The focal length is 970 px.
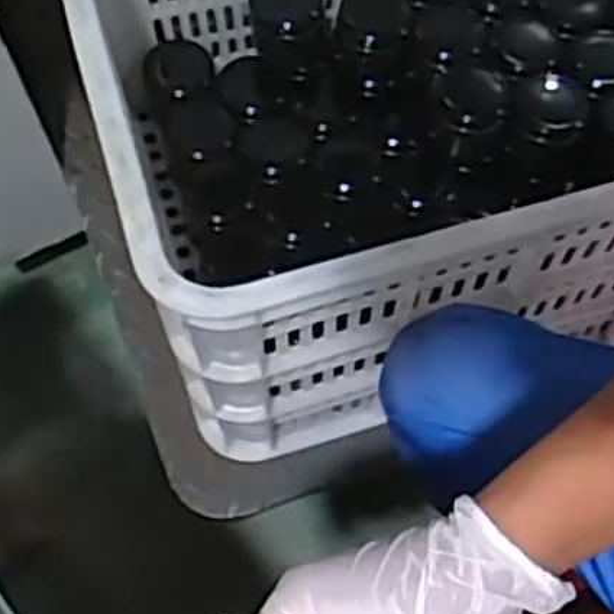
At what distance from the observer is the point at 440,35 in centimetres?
88.9

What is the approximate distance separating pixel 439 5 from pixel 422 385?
0.454m

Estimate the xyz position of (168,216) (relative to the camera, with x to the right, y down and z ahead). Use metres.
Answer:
(-0.130, -0.087, 0.931)

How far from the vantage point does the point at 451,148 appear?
2.922 feet

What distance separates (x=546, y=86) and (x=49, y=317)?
0.632 m

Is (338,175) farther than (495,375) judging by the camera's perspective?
Yes

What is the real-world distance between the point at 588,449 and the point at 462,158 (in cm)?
57.8

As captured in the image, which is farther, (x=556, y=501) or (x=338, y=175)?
(x=338, y=175)

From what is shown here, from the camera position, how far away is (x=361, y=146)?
92.0 cm

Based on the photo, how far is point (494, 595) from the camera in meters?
0.336

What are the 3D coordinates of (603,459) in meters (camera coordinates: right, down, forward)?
(0.109, 0.056, 0.351)

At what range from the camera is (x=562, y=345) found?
57.4cm

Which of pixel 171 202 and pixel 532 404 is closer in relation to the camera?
pixel 532 404

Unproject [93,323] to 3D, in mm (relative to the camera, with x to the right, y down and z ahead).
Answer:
(-245, 18, 1144)

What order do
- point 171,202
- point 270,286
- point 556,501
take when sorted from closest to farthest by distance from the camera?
point 556,501 < point 270,286 < point 171,202

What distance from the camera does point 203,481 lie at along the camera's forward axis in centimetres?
83.3

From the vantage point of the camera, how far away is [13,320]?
1.148 m

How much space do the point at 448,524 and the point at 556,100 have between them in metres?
0.609

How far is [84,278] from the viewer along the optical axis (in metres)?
1.169

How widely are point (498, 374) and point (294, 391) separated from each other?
0.698ft

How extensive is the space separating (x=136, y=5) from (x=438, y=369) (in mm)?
490

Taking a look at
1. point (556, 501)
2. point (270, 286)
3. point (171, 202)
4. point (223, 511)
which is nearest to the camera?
point (556, 501)

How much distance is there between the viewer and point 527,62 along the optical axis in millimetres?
886
